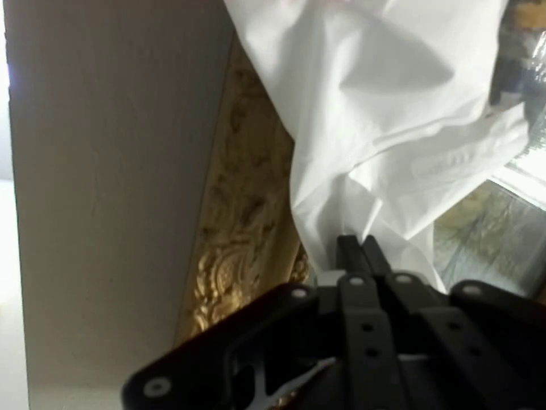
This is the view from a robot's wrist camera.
[request] Which is nearest the camera out of the spot at pixel [44, 40] and the spot at pixel [102, 165]?
[reply] spot at pixel [44, 40]
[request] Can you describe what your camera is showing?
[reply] My black gripper is at a crumpled piece of thin white material, next to an ornate gold-coloured frame and a plain greyish surface.
[request] How far does the camera sit from the spot at pixel [156, 345]? Report lengths in inches. Digits only.
[reply] 10.9
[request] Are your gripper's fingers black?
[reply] Yes, my gripper's fingers are black.
[request] The white napkin located at [373, 102] is how far from the camera? Report lengths in inches. Digits only.
[reply] 6.4
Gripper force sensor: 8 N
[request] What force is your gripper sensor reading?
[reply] My gripper force sensor reads 8 N.
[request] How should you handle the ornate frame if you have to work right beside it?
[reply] Move slowly and avoid knocking or scraping its carved surface.
